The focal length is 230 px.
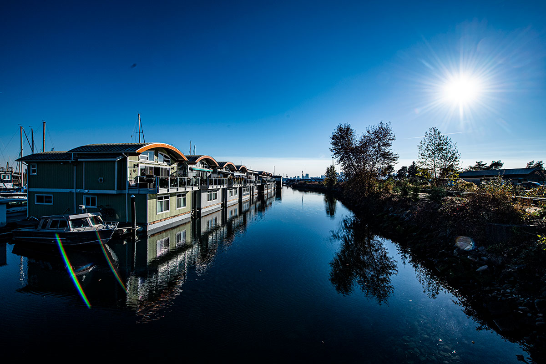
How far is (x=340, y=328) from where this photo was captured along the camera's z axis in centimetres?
802

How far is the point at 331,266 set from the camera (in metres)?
14.2

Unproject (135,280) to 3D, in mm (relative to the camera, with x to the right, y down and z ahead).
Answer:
(-6770, 4823, 11273)

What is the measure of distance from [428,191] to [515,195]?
7905mm

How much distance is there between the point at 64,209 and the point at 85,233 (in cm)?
783

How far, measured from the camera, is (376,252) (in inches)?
672

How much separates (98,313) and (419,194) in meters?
30.6

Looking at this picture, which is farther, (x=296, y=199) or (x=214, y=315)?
(x=296, y=199)

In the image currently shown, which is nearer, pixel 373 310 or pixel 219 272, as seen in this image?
pixel 373 310

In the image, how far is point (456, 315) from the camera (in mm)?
8953

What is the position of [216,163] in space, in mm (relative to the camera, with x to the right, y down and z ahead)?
(-8558, -2806, 34906)

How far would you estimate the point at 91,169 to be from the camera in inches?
730

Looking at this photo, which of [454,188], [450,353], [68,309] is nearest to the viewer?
[450,353]

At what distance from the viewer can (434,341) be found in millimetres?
7453

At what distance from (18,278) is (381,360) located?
16.0m

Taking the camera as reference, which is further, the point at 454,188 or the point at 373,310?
the point at 454,188

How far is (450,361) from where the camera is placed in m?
6.64

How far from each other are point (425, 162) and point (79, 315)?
3040cm

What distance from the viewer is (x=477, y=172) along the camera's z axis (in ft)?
163

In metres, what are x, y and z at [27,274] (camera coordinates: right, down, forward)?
(-12.34, 4.62, 11.50)

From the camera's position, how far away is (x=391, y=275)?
42.5 ft

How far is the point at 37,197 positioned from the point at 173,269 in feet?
55.0

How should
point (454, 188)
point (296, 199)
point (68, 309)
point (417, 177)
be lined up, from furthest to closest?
point (296, 199), point (417, 177), point (454, 188), point (68, 309)
